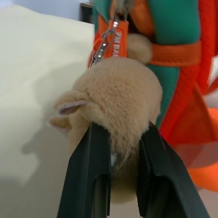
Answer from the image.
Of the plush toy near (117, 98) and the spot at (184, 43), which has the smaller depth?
The plush toy near (117, 98).
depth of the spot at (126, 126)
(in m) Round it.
About 0.07 meters.
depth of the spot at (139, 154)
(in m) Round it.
About 0.07 meters.
